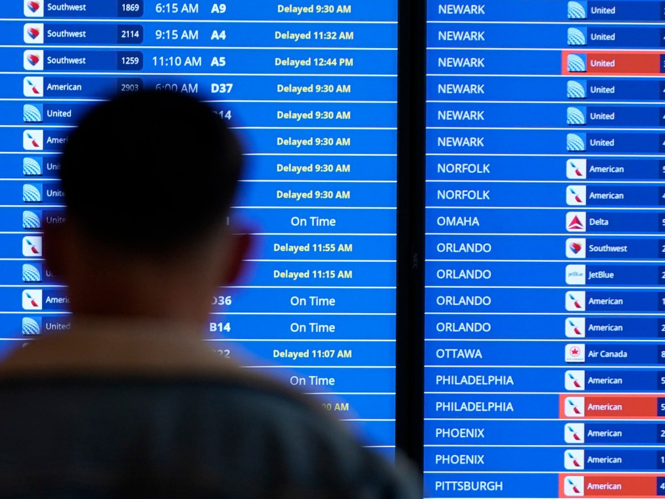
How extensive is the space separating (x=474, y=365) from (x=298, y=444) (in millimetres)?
2872

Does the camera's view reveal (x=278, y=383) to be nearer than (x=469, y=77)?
Yes

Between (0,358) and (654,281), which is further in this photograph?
(654,281)

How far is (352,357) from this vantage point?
5064 mm

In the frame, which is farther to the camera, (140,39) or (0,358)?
(140,39)

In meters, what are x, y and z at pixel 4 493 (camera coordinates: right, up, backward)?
(-0.26, -0.19, -2.18)

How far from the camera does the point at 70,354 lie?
223cm

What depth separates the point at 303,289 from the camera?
5.05m

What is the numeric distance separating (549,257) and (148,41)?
845mm

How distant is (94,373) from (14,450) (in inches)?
3.6

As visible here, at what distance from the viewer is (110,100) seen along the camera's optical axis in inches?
92.3

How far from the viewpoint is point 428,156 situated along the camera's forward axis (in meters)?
5.09

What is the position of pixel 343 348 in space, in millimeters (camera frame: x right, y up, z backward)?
(20, -182, -5059)

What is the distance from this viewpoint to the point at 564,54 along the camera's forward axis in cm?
514

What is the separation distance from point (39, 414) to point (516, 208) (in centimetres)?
299

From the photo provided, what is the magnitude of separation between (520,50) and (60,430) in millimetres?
3041

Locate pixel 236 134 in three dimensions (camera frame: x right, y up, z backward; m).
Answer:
(-0.08, 0.10, -2.43)

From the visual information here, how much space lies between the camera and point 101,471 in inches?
85.9

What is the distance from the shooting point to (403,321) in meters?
5.06

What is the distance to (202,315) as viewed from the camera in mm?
2390

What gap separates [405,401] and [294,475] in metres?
2.86
